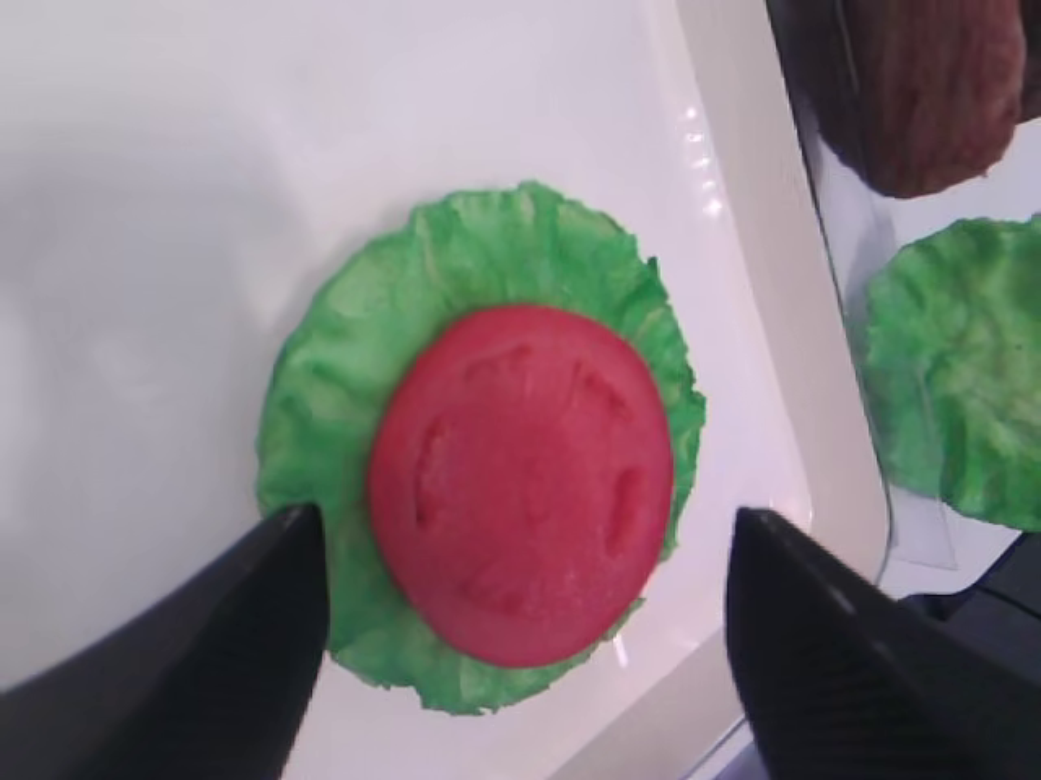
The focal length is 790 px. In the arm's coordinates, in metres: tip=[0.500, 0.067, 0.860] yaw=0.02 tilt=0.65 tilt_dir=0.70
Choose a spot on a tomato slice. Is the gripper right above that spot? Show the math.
Tomato slice: pixel (522, 462)
Going straight down, the gripper lands at: (408, 495)
Gap right in the picture ~ 0.024 m
Gap up in the picture ~ 0.007 m
Picture right, in the arm's axes = (cos(yaw), sin(yaw)) = (cos(0.02), sin(0.02)) = (1.000, 0.020)
Picture up, in the arm's axes = (-sin(yaw), cos(yaw)) = (-0.020, 1.000)
Move = gap right * picture right + gap up * picture up = 0.024 * (1.000, 0.020) + 0.007 * (-0.020, 1.000) = (0.024, 0.007) m
New position = tip + move = (0.500, 0.067) + (0.024, 0.007) = (0.524, 0.074) m
Length of the move = sqrt(0.024**2 + 0.007**2) = 0.025 m
Lined up (within 0.02 m)? 0.025 >= 0.02, so no
